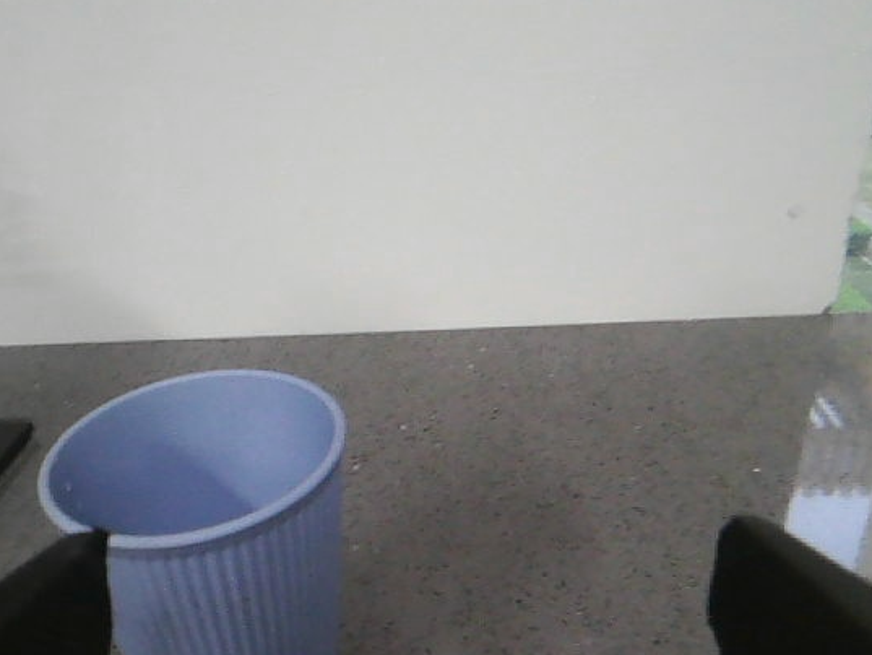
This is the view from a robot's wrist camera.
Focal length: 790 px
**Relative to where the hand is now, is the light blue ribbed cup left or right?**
Left.

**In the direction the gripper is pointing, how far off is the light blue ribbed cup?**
14.3 cm.

